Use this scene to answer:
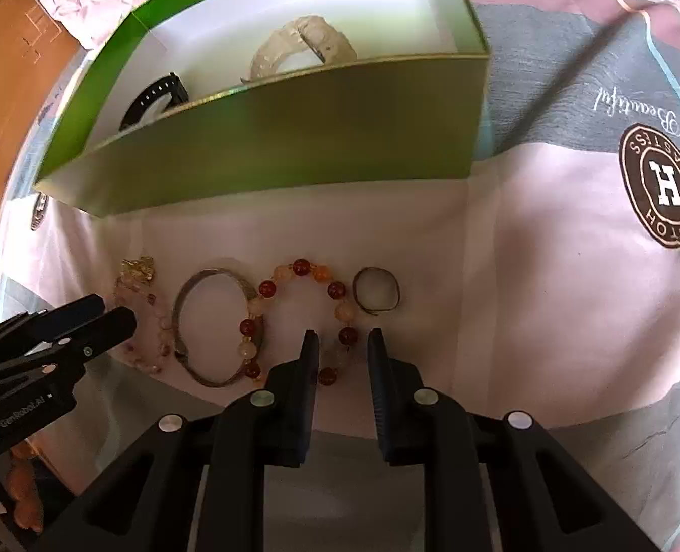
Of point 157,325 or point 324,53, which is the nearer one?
point 324,53

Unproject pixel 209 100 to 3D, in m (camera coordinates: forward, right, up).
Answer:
(0.083, -0.043, 0.057)

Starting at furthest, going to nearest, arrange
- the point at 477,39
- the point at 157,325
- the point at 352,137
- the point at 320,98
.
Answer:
the point at 157,325 > the point at 352,137 > the point at 320,98 > the point at 477,39

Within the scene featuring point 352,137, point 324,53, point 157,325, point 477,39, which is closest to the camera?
point 477,39

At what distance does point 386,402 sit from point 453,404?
1.8 centimetres

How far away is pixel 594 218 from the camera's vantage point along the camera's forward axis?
10.8 cm

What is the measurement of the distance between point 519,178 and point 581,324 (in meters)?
0.071

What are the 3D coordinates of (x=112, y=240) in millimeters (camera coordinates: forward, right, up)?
(186, -171, 24)

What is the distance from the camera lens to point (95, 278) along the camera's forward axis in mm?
185

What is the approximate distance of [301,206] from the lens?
147mm

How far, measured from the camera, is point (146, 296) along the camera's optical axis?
0.165 m

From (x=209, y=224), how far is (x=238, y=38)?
17.8cm

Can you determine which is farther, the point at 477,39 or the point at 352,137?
the point at 352,137

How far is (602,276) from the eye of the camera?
0.339ft

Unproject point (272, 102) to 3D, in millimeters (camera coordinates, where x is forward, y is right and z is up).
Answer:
(87, -22, 55)

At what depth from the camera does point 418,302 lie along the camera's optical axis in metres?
0.125

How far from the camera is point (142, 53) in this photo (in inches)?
7.94

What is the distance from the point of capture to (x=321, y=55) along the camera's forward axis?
13.0cm

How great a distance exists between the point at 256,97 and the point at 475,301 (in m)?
0.111

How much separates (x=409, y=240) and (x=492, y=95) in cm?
9.8

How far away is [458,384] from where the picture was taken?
0.114 m

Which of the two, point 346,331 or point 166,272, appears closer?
point 346,331

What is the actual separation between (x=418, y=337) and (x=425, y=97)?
0.090 m
